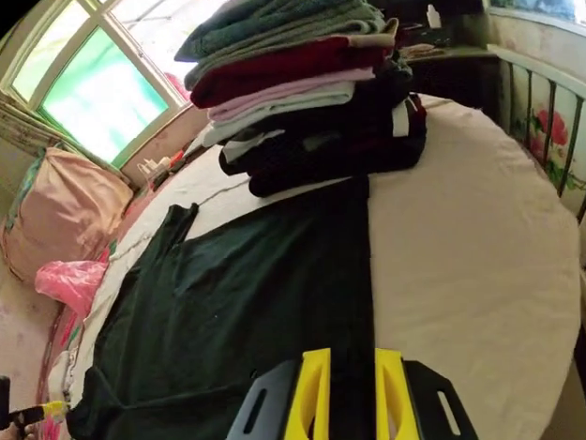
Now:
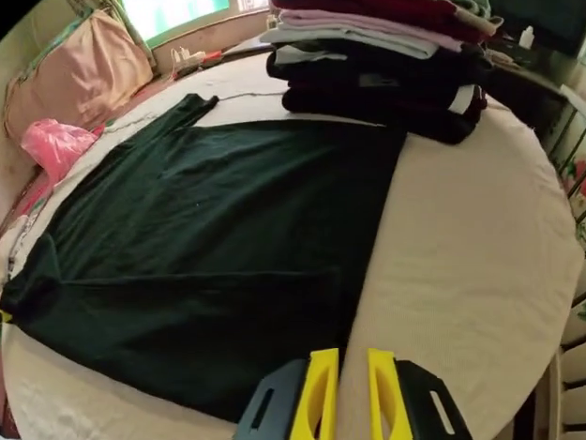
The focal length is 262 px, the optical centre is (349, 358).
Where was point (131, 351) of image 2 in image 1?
out of view
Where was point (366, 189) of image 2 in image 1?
[350, 250]
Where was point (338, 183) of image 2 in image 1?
[325, 255]
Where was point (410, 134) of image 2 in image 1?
[371, 176]
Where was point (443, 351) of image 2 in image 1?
[466, 379]
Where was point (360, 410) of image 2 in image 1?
out of view
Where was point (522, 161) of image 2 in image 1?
[483, 149]
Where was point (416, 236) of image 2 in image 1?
[409, 278]
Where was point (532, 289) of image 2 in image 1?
[535, 281]
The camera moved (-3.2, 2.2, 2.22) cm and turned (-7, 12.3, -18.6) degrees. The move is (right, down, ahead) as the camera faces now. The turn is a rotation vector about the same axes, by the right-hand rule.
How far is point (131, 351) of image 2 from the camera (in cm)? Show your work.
Match in image 1: out of view, so can't triangulate
Depth: about 21.6 cm
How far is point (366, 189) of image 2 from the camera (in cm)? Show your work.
Match in image 1: (350, 250)
Lens distortion: too large to triangulate
Depth: about 26.0 cm
